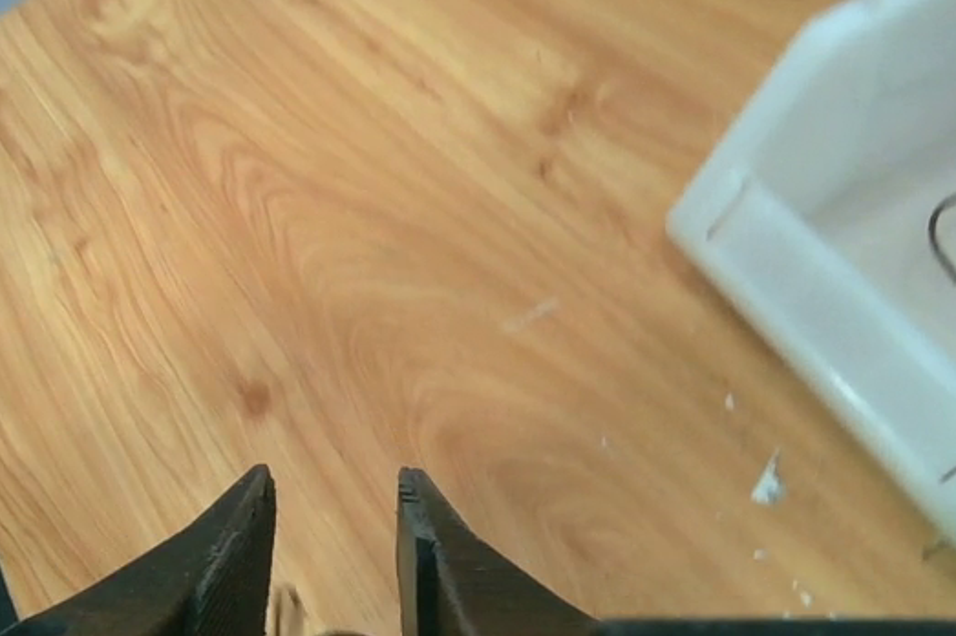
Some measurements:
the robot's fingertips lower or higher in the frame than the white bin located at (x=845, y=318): Lower.
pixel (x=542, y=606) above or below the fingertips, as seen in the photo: Below.
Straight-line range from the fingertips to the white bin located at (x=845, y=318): 5.7 inches.
